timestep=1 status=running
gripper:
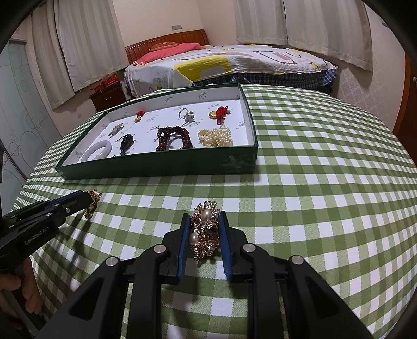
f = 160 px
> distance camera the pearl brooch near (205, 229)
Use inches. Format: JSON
{"estimate_in": 4.3}
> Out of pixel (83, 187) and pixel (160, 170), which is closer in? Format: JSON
{"estimate": "pixel (160, 170)"}
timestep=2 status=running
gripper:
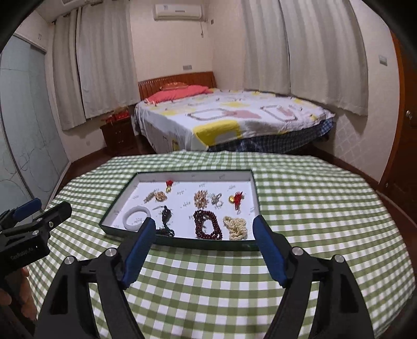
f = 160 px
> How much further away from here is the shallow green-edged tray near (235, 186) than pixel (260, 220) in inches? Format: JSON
{"estimate_in": 11.2}
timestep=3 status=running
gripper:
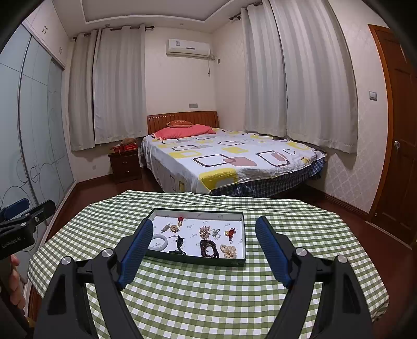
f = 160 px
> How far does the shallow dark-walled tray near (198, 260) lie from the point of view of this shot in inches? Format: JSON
{"estimate_in": 14.4}
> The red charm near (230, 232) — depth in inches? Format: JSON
{"estimate_in": 18.9}
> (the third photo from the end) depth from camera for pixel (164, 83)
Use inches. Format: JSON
{"estimate_in": 22.0}
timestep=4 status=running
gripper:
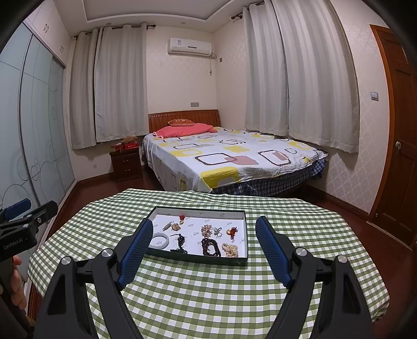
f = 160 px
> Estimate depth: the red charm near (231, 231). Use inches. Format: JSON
{"estimate_in": 18.6}
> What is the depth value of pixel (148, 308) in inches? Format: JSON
{"estimate_in": 9.6}
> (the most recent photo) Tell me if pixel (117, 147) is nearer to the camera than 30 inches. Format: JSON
{"estimate": false}
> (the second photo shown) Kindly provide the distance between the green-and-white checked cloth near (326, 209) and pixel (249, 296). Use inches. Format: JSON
{"estimate_in": 10.2}
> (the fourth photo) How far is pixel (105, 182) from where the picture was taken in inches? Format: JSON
{"estimate_in": 87.8}
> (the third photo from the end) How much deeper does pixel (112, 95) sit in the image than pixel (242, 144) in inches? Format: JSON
{"estimate_in": 45.9}
